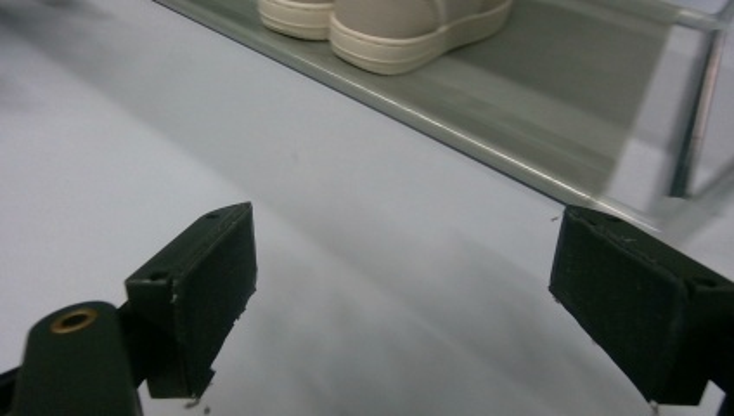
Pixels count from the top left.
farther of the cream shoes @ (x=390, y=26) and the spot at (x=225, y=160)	The cream shoes @ (x=390, y=26).
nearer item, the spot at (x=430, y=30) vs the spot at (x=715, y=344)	The spot at (x=715, y=344).
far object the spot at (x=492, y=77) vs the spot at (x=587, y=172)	The spot at (x=492, y=77).
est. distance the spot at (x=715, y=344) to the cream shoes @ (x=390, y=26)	188 millimetres.
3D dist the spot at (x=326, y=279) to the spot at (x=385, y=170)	62 millimetres.
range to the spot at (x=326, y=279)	136 millimetres.
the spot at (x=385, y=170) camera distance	174 millimetres.
